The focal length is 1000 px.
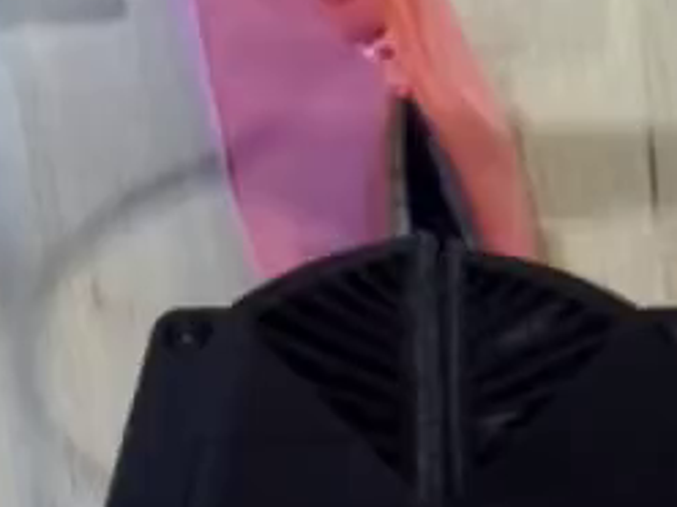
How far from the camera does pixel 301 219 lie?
30.9 cm

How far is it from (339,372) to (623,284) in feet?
0.765

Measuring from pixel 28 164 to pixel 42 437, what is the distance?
0.102 meters

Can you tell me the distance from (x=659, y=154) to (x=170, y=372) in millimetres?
256

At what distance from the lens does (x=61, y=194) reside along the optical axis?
37.3cm

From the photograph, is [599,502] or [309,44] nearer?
[599,502]

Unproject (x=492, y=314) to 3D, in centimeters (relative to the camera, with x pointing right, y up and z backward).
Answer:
(2.7, -1.1, -17.3)

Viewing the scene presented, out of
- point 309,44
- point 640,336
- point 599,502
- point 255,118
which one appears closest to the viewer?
point 599,502

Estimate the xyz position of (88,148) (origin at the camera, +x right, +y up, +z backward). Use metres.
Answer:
(-0.090, 0.039, -0.369)

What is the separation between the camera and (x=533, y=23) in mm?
357

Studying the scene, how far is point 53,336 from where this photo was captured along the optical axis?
1.251 feet

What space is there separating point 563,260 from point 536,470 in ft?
0.775

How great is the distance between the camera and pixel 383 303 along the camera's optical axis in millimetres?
177

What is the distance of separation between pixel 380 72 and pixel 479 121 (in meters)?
0.038

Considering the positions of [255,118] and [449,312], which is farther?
[255,118]

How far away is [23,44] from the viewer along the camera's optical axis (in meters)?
0.364

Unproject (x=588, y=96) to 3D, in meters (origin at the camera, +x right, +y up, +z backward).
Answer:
(0.093, 0.058, -0.361)

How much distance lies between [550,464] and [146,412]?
0.060m

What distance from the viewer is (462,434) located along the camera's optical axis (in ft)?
0.508

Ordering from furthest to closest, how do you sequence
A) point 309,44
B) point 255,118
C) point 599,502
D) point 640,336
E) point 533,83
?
point 533,83
point 255,118
point 309,44
point 640,336
point 599,502

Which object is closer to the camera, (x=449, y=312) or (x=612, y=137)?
(x=449, y=312)

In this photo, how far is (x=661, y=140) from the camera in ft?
1.189

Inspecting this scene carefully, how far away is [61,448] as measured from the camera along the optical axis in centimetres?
38.8
